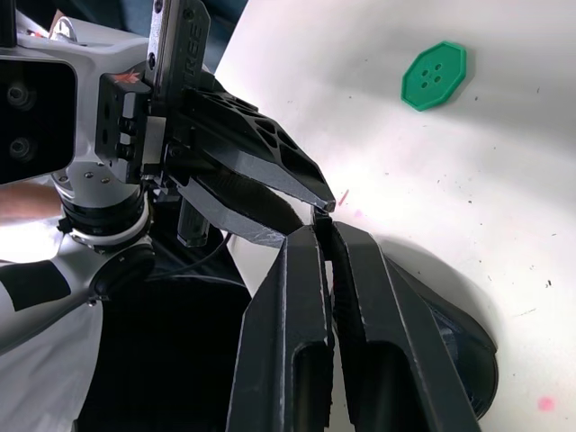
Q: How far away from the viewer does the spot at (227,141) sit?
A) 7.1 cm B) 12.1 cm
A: B
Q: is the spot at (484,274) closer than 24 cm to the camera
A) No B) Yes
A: B
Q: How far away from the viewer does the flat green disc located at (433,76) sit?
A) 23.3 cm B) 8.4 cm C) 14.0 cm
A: A
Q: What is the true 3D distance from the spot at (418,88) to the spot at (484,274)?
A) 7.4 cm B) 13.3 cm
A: B
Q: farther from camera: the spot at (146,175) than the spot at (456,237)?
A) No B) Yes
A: A
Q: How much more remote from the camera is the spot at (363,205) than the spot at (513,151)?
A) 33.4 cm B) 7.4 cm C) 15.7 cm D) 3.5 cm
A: B
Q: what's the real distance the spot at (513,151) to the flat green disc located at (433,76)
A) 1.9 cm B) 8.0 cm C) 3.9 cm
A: B
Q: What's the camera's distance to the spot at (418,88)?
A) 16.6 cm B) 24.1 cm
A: B
